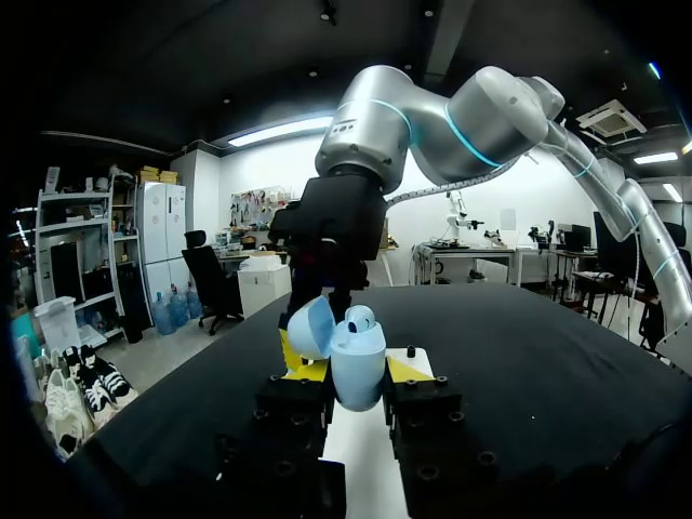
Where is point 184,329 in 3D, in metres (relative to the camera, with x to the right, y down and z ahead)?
(-2.126, 0.682, 2.062)

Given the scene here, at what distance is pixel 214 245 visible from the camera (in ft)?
10.08

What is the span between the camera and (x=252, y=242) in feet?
10.20

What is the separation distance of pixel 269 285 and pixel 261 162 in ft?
7.37

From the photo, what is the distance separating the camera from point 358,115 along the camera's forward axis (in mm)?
193

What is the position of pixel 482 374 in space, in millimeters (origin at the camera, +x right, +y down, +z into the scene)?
(138, 117, 215)

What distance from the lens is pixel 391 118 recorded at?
197 millimetres

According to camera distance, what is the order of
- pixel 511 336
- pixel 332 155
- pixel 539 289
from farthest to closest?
pixel 539 289 > pixel 511 336 > pixel 332 155

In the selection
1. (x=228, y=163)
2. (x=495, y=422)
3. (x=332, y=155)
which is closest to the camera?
(x=495, y=422)

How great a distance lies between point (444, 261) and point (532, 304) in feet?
8.72

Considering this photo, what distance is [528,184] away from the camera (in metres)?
2.65

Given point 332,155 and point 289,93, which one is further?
point 289,93

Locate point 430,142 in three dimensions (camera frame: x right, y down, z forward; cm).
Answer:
(7.6, -14.3, 21.3)

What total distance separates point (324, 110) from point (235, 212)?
2.09 m

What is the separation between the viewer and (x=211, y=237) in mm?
3091

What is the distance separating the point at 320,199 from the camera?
0.19m

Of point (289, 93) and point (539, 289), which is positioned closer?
point (289, 93)

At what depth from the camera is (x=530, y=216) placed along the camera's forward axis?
2.70 metres

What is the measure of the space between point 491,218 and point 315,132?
2.87 meters

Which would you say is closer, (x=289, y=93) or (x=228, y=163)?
(x=289, y=93)

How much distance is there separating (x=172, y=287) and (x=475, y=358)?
336.1 cm

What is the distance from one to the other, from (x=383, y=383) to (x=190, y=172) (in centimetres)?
400.3

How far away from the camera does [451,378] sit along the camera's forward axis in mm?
218
